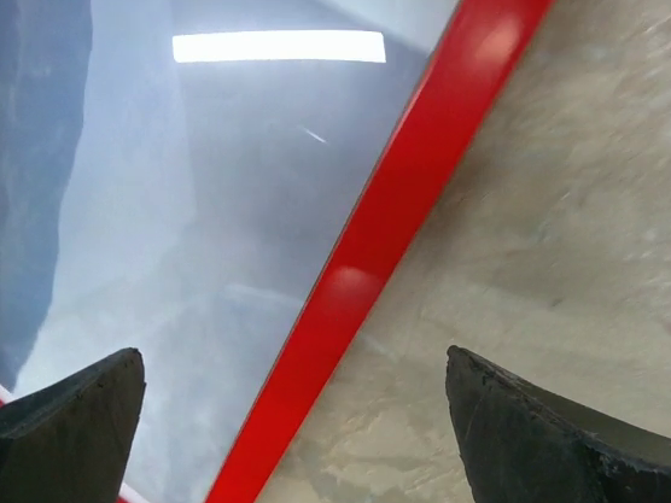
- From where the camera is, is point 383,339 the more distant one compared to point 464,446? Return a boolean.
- true
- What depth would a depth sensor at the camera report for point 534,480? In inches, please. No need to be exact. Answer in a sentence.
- The camera is 4 inches from point 534,480.
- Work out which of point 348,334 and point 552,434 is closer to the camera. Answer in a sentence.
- Point 552,434 is nearer.
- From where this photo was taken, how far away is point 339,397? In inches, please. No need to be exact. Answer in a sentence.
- Point 339,397 sits about 9 inches away.
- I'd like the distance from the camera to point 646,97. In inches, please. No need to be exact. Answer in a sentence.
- It's roughly 6 inches from the lens.
